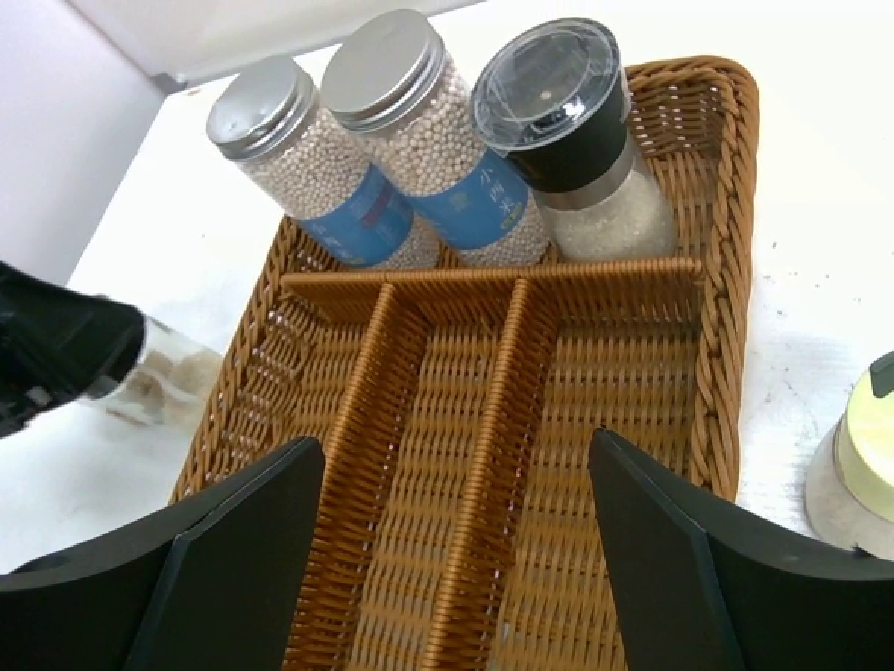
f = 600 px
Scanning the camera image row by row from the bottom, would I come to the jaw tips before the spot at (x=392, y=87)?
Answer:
yes
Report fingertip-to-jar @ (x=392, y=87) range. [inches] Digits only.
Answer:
6.6
